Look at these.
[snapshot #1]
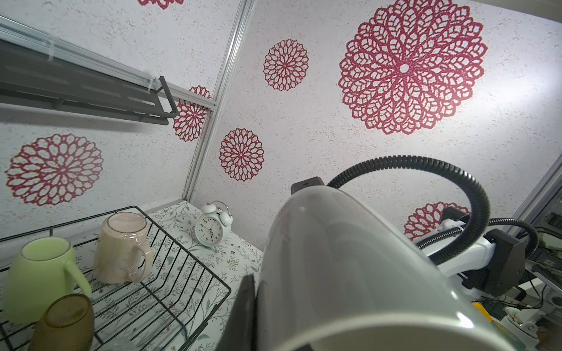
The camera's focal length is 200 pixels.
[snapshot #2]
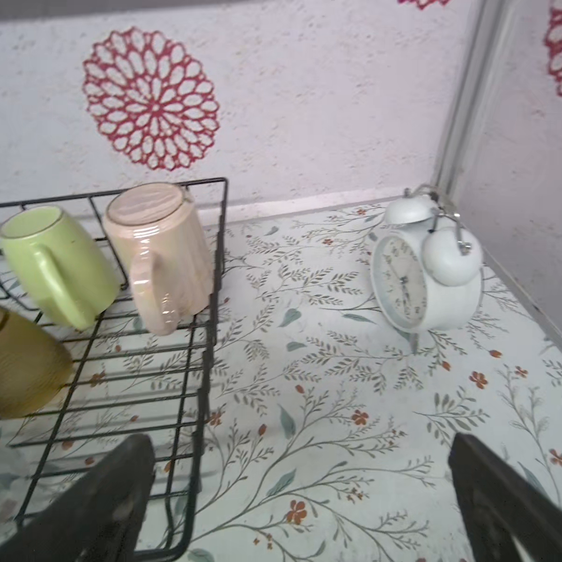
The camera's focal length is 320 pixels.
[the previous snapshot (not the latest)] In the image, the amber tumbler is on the left.
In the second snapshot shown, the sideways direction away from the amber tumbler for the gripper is right.
